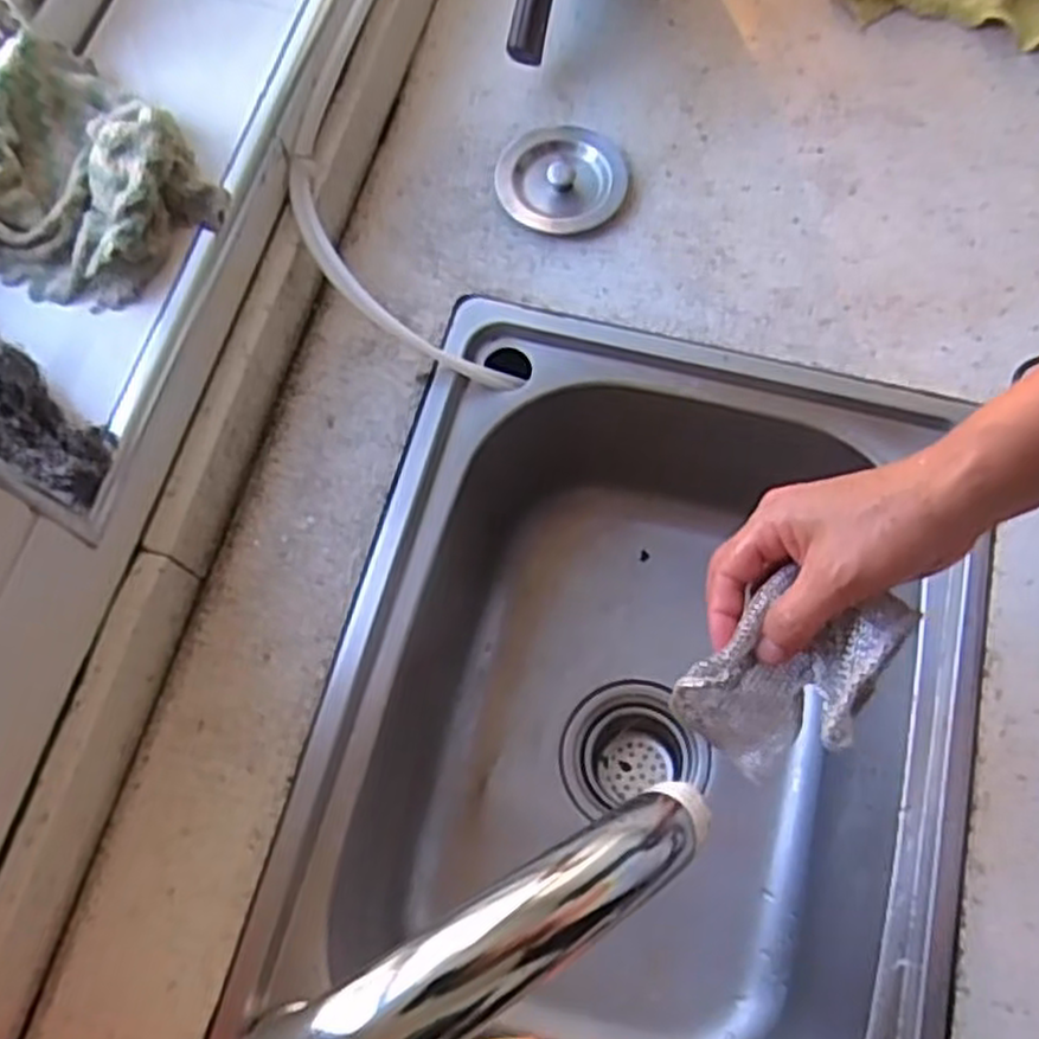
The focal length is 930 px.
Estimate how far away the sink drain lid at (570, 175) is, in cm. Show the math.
Opposite edges: (493, 181), (630, 181)
Physical size: about 9.5 cm
Apparent size = 630 - 493 = 137 px
Depth = focal length * physical size / apparent size = 930 * 9.5 / 137 = 64.5 cm
